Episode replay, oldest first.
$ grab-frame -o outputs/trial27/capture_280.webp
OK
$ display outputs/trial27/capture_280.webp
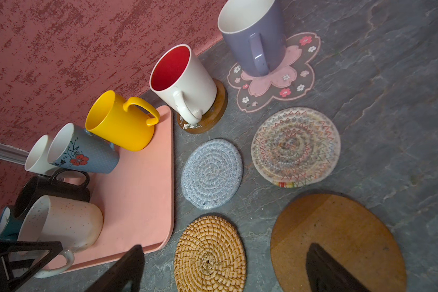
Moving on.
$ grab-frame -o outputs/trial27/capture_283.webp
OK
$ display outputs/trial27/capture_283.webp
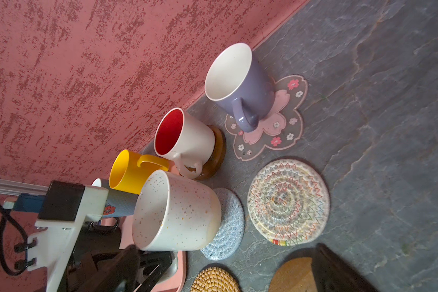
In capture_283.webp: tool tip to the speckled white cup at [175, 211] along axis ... 9 cm.
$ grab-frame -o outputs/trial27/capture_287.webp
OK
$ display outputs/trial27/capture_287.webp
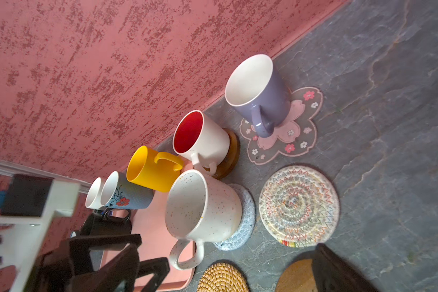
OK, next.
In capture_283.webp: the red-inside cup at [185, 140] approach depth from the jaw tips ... 20 cm.
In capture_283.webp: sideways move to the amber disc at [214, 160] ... 1 cm to the left.
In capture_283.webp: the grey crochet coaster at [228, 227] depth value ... 27 cm.
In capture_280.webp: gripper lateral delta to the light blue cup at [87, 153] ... 26 cm to the left.
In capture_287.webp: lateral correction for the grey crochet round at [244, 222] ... 4 cm to the right.
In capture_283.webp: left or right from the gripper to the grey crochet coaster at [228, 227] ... Right.
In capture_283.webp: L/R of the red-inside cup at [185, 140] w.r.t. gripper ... Left.
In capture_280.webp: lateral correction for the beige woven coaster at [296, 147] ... Right.
